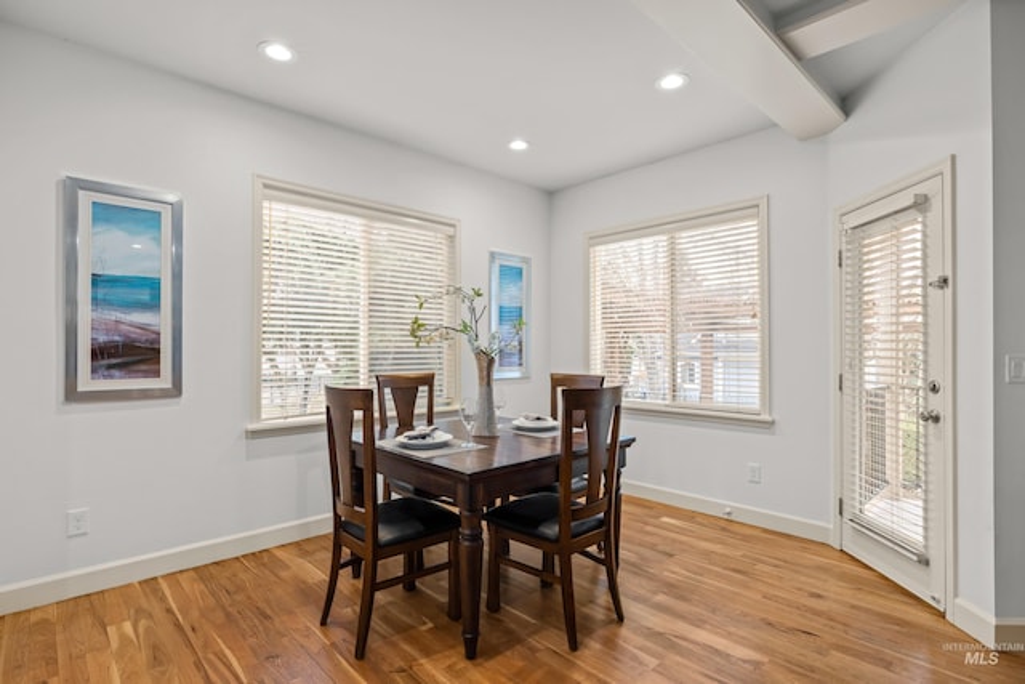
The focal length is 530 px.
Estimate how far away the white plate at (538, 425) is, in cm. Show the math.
Endpoints: (511, 422), (558, 427)
True span ~ 27.1 cm
Span in pixels = sqrt((558 - 511)**2 + (427 - 422)**2) = 47 px
Depth = focal length * true span / span in pixels = 530 * 27.1 / 47 = 305.6 cm
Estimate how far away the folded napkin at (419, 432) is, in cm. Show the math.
Endpoints: (401, 435), (436, 431)
True span ~ 17.4 cm
Span in pixels = sqrt((436 - 401)**2 + (435 - 431)**2) = 35 px
Depth = focal length * true span / span in pixels = 530 * 17.4 / 35 = 263.5 cm
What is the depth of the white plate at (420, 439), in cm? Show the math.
Endpoints: (395, 439), (452, 439)
True span ~ 27.6 cm
Span in pixels = 452 - 395 = 57 px
Depth = focal length * true span / span in pixels = 530 * 27.6 / 57 = 256.6 cm
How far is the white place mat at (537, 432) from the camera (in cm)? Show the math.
Endpoints: (511, 430), (559, 429)
True span ~ 26.3 cm
Span in pixels = sqrt((559 - 511)**2 + (430 - 429)**2) = 48 px
Depth = focal length * true span / span in pixels = 530 * 26.3 / 48 = 290.4 cm
